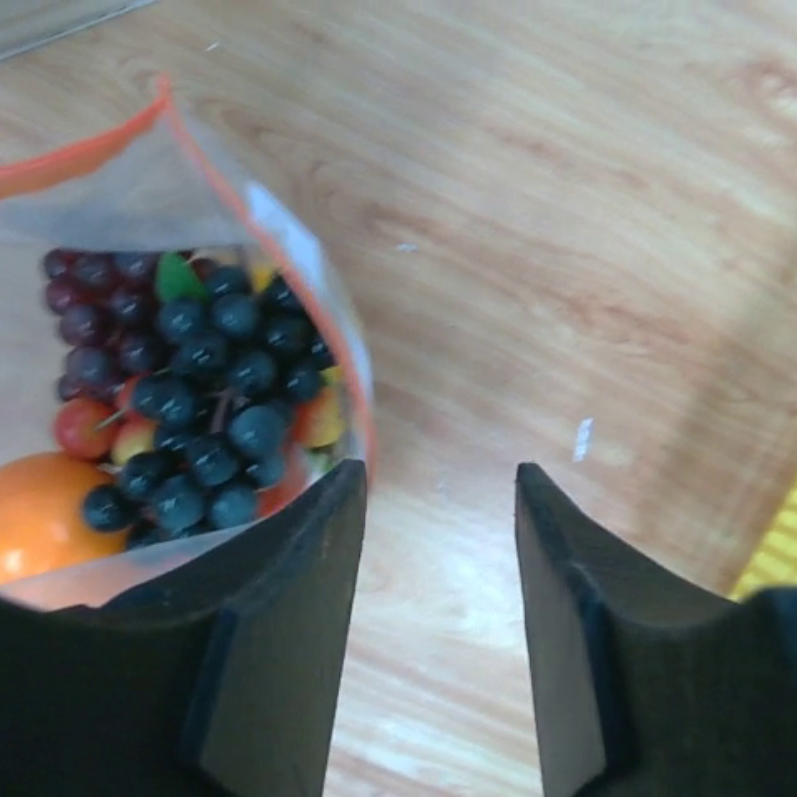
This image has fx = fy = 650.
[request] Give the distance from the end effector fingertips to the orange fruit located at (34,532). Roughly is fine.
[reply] Approximately 7 in.
